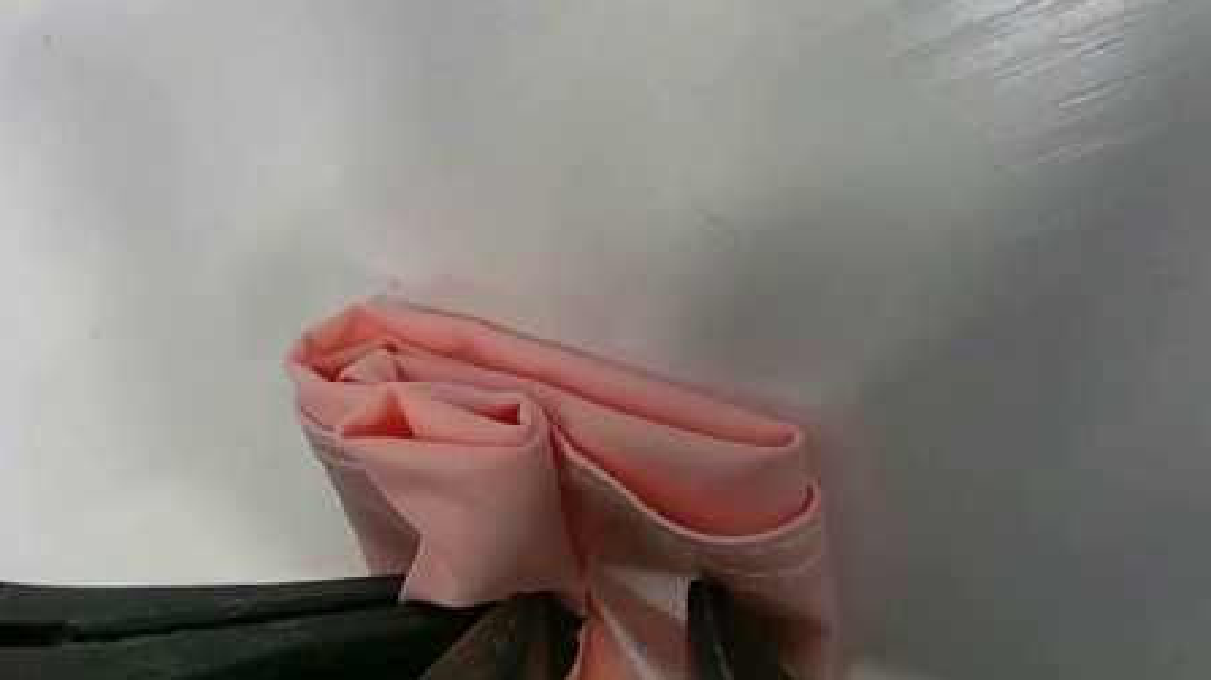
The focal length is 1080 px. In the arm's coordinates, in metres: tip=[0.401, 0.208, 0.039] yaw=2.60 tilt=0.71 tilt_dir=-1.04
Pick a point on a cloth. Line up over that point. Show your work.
Cloth: at (499, 461)
Where the gripper would land: (634, 598)
Error right in the image ≈ -0.011 m
Error up in the image ≈ 0.025 m
Image right, in the arm's axes = (cos(yaw), sin(yaw)) = (cos(2.60), sin(2.60)) = (-0.857, 0.516)
Image up, in the arm's axes = (-sin(yaw), cos(yaw)) = (-0.516, -0.857)
Move = error right × image right + error up × image up = -0.011 × (-0.857, 0.516) + 0.025 × (-0.516, -0.857) = (-0.003, -0.027) m
Target = tip + move = (0.401, 0.208) + (-0.003, -0.027) = (0.398, 0.181) m
Length of the move = √((-0.003)² + (-0.027)²) = 0.027 m
Lined up before the move (within 0.02 m)? 0.027 ≥ 0.02, so no
